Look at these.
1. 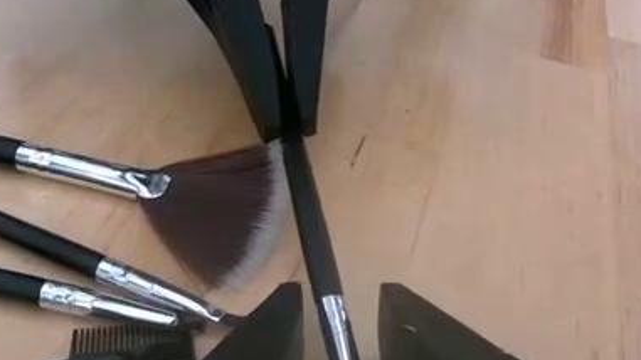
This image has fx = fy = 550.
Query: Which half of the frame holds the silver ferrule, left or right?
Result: left
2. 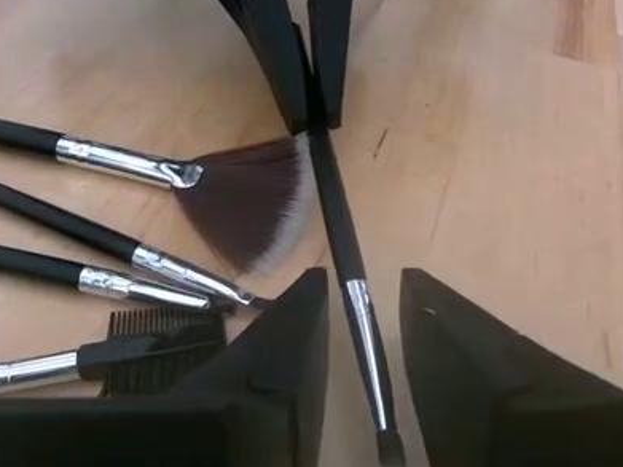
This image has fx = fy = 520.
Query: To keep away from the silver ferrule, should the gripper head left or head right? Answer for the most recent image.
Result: right
